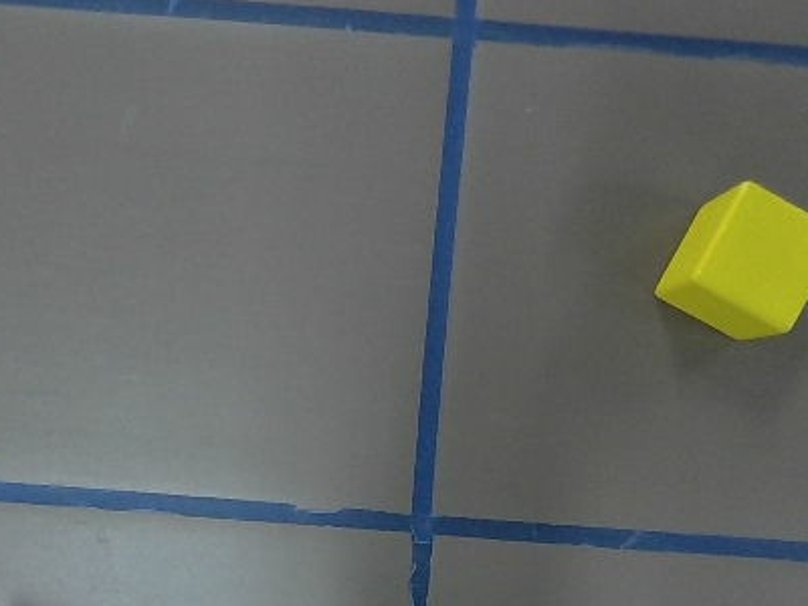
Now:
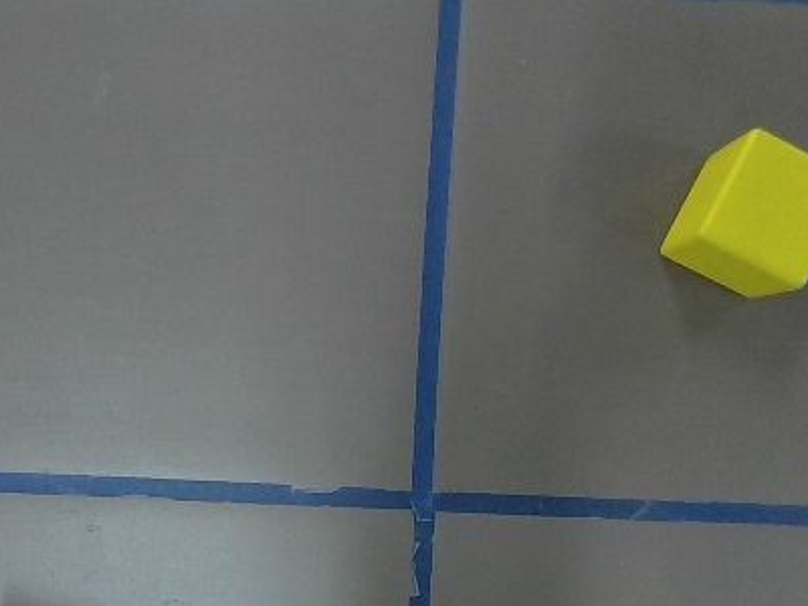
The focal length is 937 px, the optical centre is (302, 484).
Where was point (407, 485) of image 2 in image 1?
[407, 508]
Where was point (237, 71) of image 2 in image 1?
[257, 109]
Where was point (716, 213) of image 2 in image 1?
[708, 258]
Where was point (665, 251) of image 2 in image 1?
[659, 293]
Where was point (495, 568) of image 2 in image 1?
[489, 591]
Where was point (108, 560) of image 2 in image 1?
[115, 571]
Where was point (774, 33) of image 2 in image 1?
[767, 92]
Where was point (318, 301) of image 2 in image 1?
[327, 329]
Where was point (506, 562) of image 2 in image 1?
[499, 586]
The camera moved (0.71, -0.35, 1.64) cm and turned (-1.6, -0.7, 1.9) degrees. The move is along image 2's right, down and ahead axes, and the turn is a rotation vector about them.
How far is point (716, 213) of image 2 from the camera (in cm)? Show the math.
Same point in image 1: (708, 258)
Lens distortion: small
Without the rotation = (708, 258) rotated by (1.6, 0.7, -1.9) degrees = (716, 215)
Disparity in y = 215 - 213 = 2 px, too small to triangulate
Estimated depth ≈ 38.0 cm
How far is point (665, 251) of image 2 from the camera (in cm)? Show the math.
Same point in image 1: (659, 293)
Lens distortion: small
Without the rotation = (659, 293) rotated by (1.6, 0.7, -1.9) degrees = (667, 253)
Disparity in x = 667 - 665 = 2 px, too small to triangulate
Estimated depth ≈ 42.4 cm
